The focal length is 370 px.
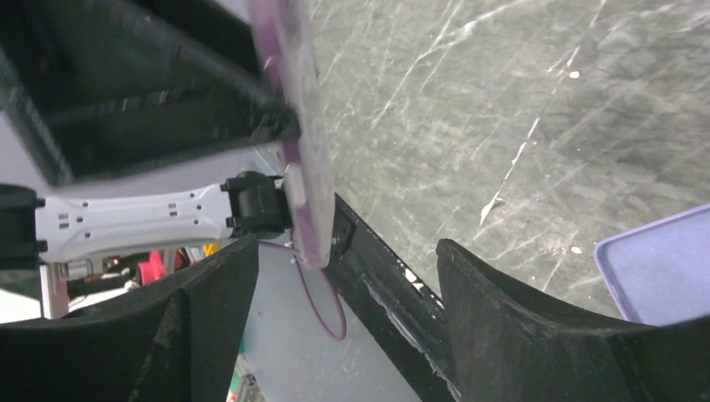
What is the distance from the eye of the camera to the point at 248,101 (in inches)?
5.11

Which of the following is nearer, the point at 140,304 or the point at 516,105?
the point at 140,304

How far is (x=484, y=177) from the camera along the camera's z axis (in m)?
0.36

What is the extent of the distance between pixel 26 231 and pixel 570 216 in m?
0.52

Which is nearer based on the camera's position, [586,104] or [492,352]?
[492,352]

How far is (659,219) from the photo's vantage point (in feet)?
0.84

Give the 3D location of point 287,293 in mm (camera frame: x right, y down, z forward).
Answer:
(-123, 168, 678)

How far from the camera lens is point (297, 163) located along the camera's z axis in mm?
150

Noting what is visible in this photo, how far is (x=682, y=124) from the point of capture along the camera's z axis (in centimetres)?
24.5

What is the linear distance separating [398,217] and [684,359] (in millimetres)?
420

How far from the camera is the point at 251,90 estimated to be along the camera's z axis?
0.421ft

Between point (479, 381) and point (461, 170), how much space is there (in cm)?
30.9

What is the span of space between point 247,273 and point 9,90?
0.09 m

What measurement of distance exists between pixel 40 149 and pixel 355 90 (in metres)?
0.43

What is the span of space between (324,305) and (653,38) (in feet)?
1.65

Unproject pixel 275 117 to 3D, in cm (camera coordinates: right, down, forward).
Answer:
(-2.9, -3.0, 13.4)

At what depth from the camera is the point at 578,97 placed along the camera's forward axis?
29.4cm

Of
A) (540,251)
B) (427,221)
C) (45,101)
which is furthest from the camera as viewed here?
(427,221)

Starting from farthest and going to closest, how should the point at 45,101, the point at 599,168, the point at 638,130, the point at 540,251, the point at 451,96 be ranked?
the point at 451,96, the point at 540,251, the point at 599,168, the point at 638,130, the point at 45,101

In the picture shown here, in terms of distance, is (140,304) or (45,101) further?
(45,101)

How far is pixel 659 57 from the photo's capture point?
253mm

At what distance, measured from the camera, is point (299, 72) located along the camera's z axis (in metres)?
0.15

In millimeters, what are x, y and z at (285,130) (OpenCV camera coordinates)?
(-25, -26, 136)
